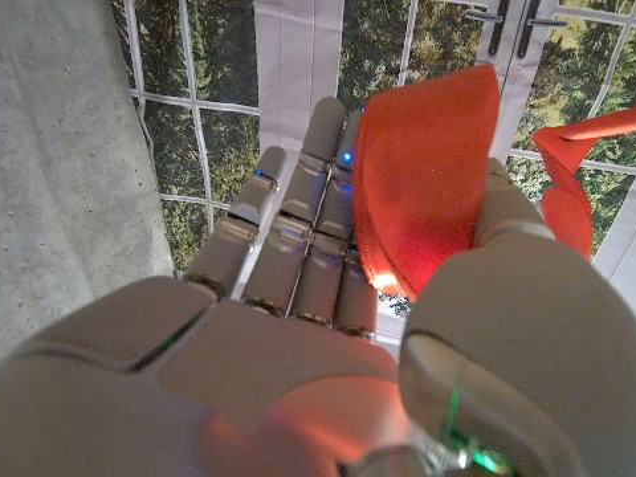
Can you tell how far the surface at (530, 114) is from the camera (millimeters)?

483 millimeters

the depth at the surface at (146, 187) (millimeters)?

822 millimeters

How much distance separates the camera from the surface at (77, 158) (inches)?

25.4 inches

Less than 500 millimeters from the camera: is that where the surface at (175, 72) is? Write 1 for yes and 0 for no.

0

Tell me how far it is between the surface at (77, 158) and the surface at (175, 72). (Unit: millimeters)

251 millimeters

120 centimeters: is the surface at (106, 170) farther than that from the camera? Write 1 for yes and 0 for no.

0

